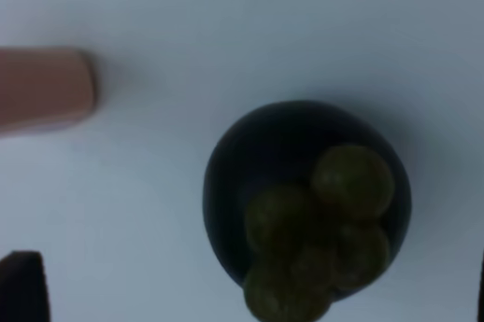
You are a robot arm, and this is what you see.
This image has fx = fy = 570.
* **the pink bottle at (17, 91) fingertip range:** 9.3 centimetres
* **the dark mangosteen at (306, 203) horizontal side vs hand:** right
* **camera range to the dark mangosteen at (306, 203):** 14.6 centimetres
